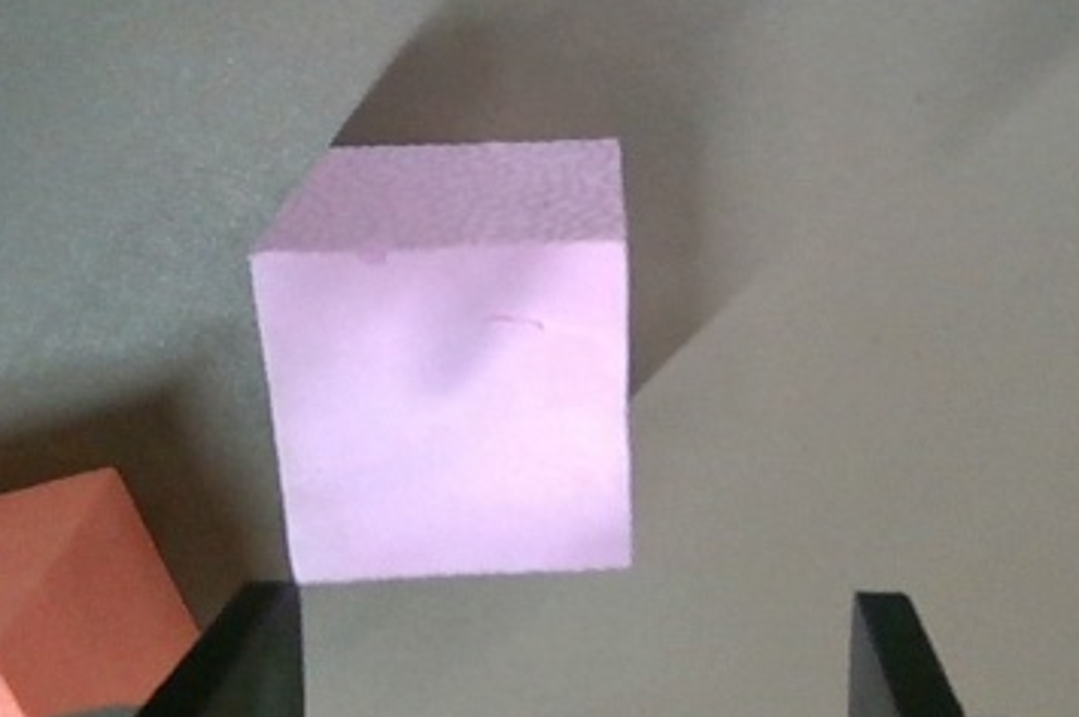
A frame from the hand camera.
the pink block near (442, 287) grasp width - 5.8 centimeters.
